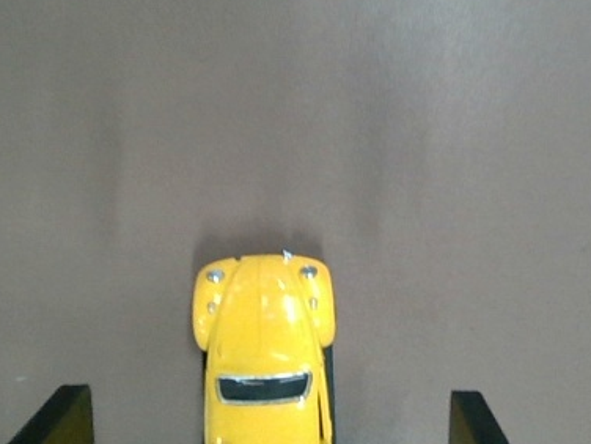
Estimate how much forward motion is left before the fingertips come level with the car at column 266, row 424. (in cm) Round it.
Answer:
Around 2 cm.
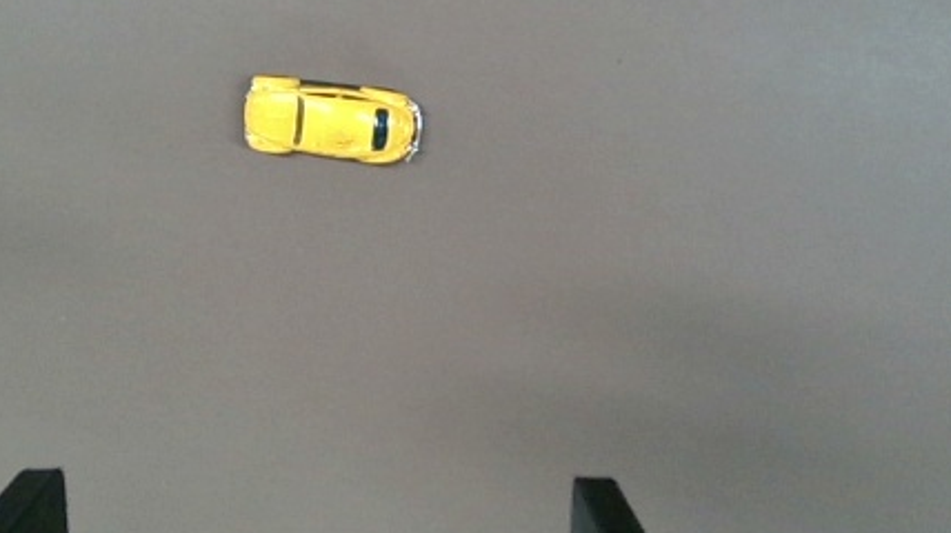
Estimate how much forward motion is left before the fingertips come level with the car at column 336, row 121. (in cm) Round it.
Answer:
Around 36 cm.
